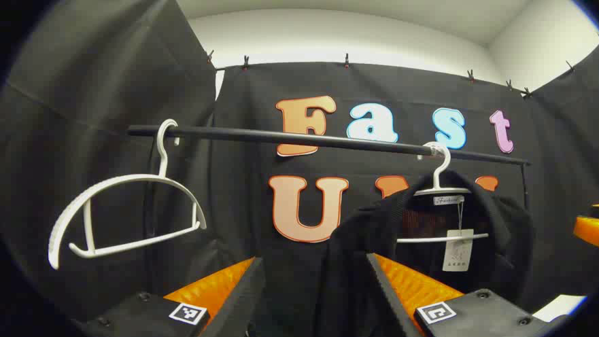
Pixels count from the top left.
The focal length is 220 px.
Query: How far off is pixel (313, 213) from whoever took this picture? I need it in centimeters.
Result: 85.0 cm
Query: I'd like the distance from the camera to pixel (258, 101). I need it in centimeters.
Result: 105.2 cm
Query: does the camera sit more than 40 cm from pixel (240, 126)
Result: yes
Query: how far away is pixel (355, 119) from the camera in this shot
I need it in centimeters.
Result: 95.3 cm
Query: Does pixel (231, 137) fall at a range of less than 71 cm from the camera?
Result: yes
